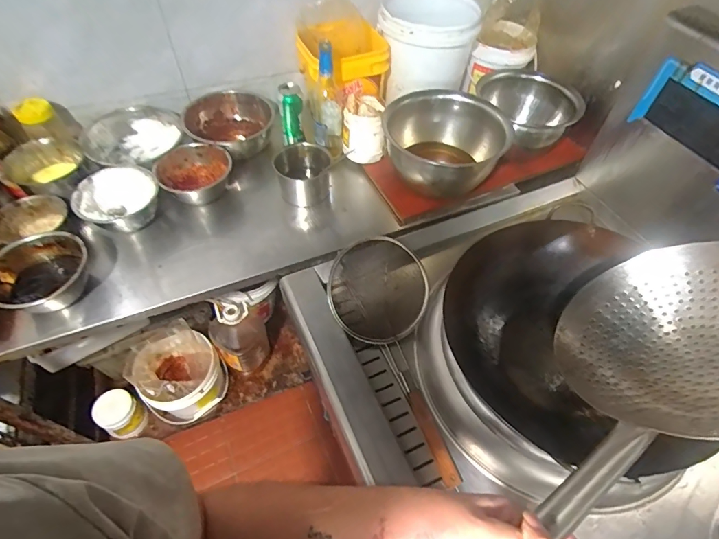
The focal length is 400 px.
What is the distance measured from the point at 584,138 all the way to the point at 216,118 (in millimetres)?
1085

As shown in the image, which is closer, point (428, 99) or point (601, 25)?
point (428, 99)

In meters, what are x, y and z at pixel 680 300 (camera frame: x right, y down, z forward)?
(0.486, 0.047, 0.599)

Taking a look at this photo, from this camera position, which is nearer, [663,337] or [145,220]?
[663,337]

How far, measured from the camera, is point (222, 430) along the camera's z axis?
4.879 feet

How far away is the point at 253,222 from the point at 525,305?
2.147 ft

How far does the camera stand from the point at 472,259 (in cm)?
79.6

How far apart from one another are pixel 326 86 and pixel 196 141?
0.355 meters

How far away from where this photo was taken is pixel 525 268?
2.707 ft

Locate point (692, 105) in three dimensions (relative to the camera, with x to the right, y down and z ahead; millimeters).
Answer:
(662, -326, 790)

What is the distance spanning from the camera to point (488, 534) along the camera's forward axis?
332 mm

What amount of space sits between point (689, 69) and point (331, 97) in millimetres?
761

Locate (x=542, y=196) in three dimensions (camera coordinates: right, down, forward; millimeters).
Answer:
(489, -196, 1066)

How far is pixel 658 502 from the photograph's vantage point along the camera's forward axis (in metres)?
0.662

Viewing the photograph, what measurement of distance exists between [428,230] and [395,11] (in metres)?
0.582

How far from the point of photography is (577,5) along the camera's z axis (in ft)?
3.728

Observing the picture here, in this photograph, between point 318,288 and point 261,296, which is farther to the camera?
point 261,296

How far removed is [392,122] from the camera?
3.207 feet

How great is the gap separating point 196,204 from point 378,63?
1.910 ft

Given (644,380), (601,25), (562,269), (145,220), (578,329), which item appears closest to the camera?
(644,380)

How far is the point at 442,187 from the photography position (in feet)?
2.983

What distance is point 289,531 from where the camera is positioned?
379mm

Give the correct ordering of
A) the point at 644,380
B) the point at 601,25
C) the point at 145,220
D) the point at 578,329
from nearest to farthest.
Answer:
the point at 644,380 < the point at 578,329 < the point at 145,220 < the point at 601,25
